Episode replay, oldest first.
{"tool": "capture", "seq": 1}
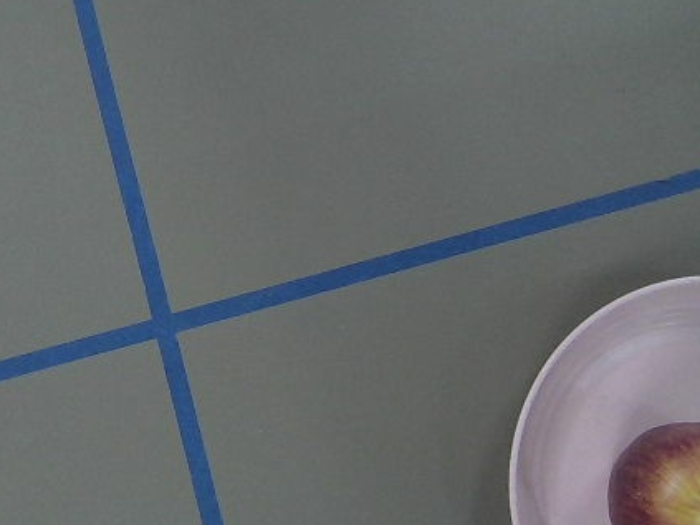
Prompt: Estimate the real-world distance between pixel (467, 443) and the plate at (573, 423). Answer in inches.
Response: ~2.1 inches.

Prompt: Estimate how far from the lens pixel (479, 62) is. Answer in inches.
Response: ~16.4 inches.

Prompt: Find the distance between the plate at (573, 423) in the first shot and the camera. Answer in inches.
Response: ~15.2 inches.

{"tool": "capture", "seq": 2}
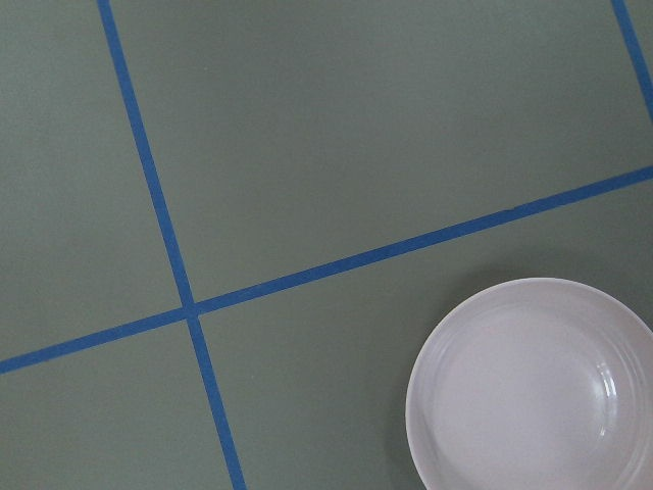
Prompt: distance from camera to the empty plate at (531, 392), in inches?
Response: ~14.6 inches.

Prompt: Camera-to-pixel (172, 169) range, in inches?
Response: ~15.4 inches.

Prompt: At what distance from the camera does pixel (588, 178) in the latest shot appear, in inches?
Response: ~14.9 inches.

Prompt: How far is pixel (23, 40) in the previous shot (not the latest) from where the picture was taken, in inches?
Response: ~16.3 inches.

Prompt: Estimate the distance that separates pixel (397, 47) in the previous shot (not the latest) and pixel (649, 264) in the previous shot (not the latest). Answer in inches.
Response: ~6.9 inches.

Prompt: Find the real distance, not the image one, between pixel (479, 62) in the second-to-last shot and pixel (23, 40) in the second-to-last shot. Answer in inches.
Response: ~9.7 inches.

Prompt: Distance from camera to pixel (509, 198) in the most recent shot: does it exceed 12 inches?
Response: Yep.

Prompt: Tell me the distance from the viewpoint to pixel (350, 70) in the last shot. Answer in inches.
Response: ~15.4 inches.

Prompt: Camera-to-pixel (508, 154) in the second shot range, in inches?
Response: ~15.1 inches.

